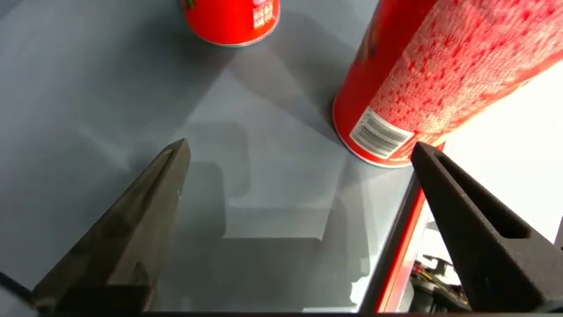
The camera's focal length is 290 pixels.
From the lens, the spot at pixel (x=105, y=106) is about 18 cm away.
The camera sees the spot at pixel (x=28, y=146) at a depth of 17 cm.
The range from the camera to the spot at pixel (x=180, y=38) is 20 cm.
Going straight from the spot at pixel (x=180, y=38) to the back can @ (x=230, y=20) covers 4 cm.
